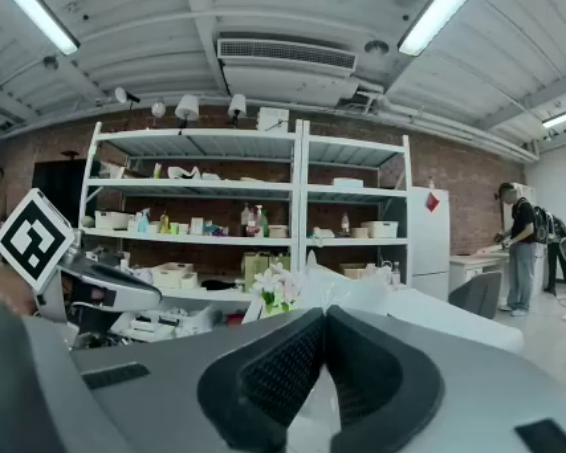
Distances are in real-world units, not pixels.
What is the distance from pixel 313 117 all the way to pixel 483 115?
2.73 m

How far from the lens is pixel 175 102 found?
2.15m

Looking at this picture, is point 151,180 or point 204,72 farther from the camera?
point 204,72

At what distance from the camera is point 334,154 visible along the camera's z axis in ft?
6.14

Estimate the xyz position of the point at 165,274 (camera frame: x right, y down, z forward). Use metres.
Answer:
(-0.939, 0.384, 1.528)

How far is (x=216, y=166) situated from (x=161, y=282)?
127.5 centimetres

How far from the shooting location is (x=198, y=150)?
192.7cm

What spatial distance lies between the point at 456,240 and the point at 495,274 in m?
1.70

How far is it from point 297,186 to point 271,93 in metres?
1.25

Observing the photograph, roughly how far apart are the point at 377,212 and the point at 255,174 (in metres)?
1.44

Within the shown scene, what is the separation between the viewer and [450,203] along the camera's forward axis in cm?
218.5

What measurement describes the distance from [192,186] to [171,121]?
133.8 cm

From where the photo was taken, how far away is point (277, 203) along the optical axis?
83.66 inches

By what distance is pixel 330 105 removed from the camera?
2039mm

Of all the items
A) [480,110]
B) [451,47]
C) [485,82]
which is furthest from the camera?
[480,110]

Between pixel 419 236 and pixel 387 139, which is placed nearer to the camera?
pixel 419 236

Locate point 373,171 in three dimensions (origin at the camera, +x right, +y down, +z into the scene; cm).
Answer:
(104.2, -64.5, 213.1)

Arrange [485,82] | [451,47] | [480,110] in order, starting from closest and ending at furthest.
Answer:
1. [451,47]
2. [485,82]
3. [480,110]

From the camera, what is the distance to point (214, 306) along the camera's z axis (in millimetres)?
1731

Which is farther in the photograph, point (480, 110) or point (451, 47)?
point (480, 110)

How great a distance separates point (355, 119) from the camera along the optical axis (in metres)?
2.18

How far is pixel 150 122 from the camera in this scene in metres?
2.17

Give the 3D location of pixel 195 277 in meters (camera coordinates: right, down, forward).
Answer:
(-0.732, 0.424, 1.651)
